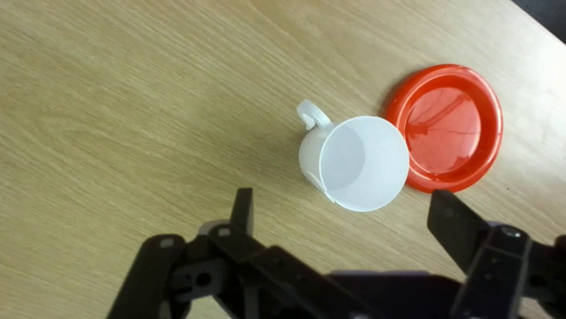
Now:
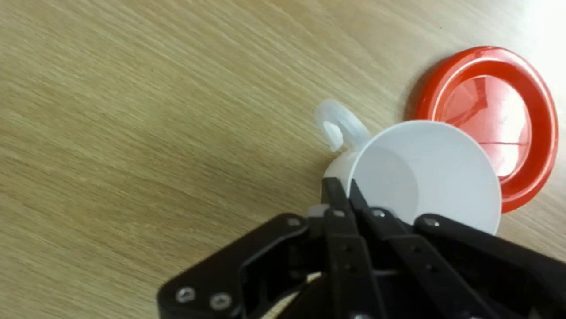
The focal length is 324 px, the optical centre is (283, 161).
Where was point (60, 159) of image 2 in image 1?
[133, 138]
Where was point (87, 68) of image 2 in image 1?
[151, 77]
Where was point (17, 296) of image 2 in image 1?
[107, 225]
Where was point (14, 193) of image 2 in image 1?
[105, 159]
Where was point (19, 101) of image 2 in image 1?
[108, 98]
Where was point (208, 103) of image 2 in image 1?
[232, 102]
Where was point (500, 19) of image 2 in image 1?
[465, 40]
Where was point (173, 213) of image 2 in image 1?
[205, 178]
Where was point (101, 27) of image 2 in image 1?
[160, 48]
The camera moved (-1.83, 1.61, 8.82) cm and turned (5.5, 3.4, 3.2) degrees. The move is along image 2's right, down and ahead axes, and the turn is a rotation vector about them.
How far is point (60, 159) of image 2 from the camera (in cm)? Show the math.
Same point in image 1: (133, 138)
Lens distortion: small
With the camera's turn undone = (133, 138) rotated by (-5.5, -3.4, -3.2) degrees = (109, 178)
Parallax in x = 109 − 60 = 49 px
Pixels from centre = 109 − 283 = -174 px
Depth = (focal length × move right − pixels from centre × move ahead) / parallax = (324 × (-1.83) − (-174) × 8.82) / 49 = (-592.92 − (-1534.68)) / 49 = 941.76 / 49 = 19.2 cm
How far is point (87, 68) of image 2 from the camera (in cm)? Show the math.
Same point in image 1: (151, 77)
Lens distortion: small
With the camera's turn undone = (151, 77) rotated by (-5.5, -3.4, -3.2) degrees = (127, 116)
Parallax in y = 116 − 68 = 48 px
Pixels from centre = 116 − 161 = -45 px
Depth = (focal length × move down − pixels from centre × move ahead) / parallax = (324 × 1.61 − (-45) × 8.82) / 48 = (521.64 − (-396.9)) / 48 = 918.54 / 48 = 19.1 cm
